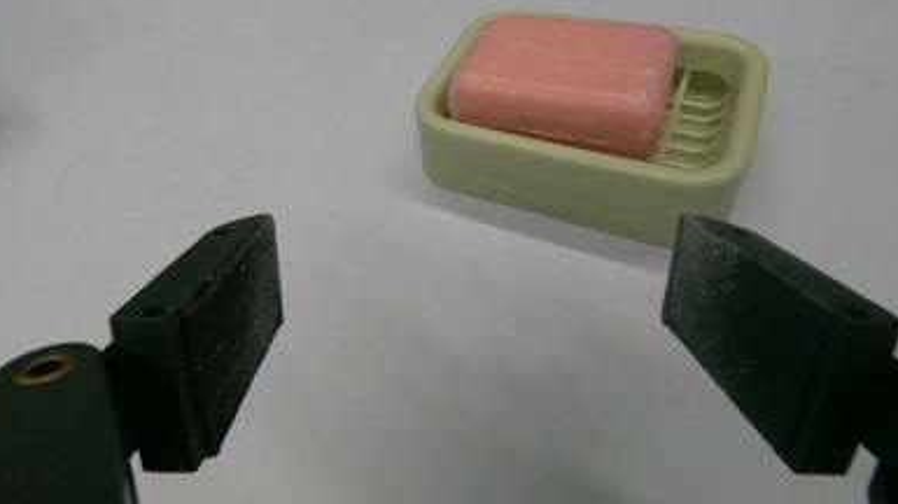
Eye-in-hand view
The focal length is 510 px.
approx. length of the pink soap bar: 7.3 cm
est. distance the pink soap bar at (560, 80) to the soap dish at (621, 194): 4.5 cm
